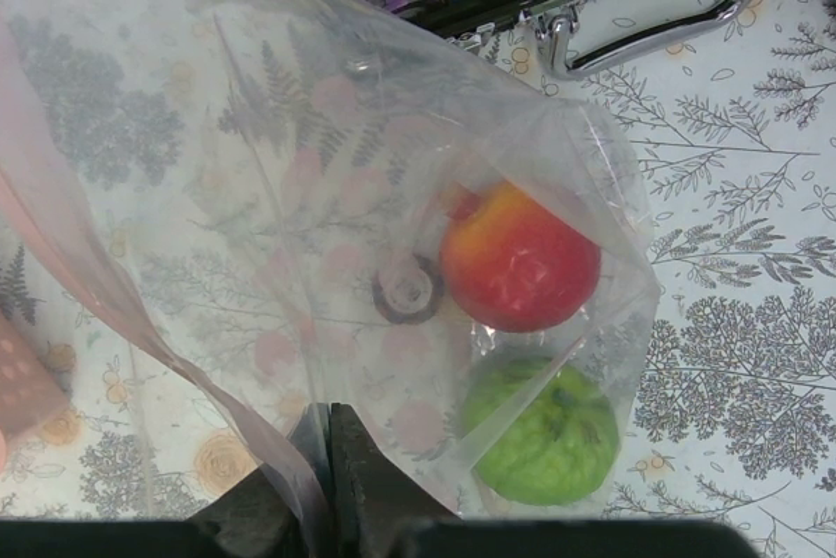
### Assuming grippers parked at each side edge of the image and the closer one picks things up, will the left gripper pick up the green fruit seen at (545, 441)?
no

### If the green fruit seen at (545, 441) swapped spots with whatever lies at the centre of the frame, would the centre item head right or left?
right

